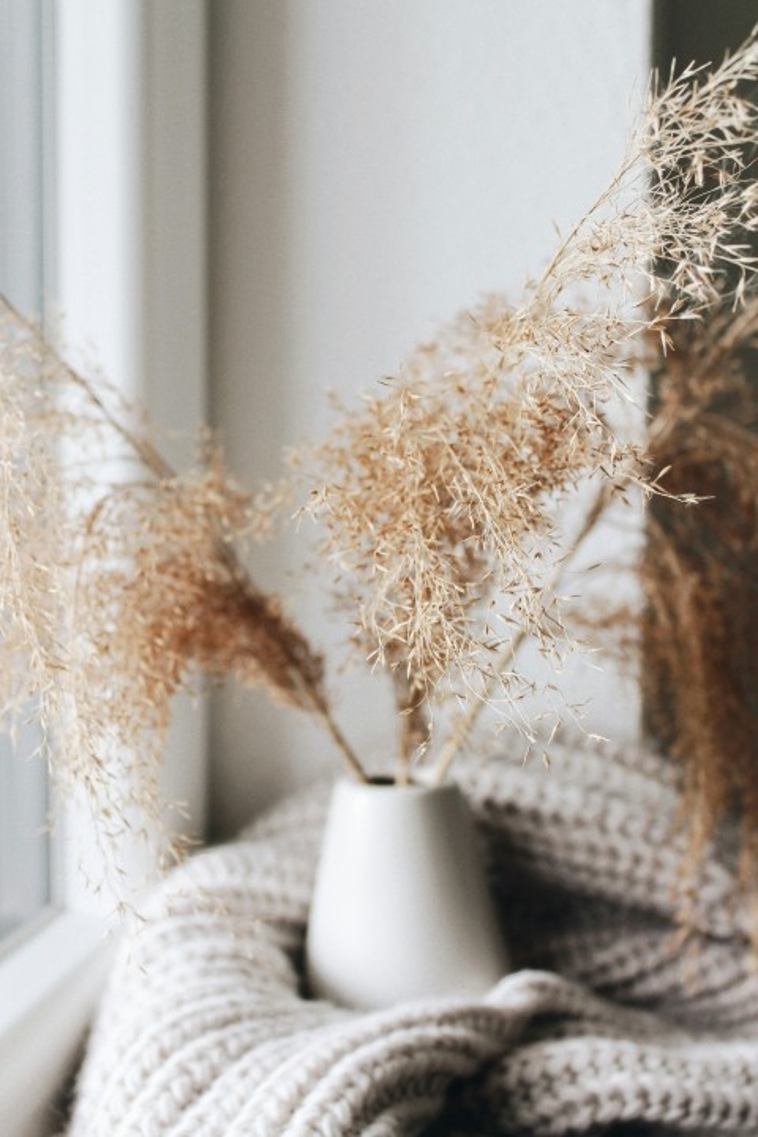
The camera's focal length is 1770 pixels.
How far should the jaws open to grab the white ceramic vase? Answer: About 12.0 cm, judging by the image.
Compute the depth of the white ceramic vase in camera coordinates. Answer: Close to 98.1 cm.
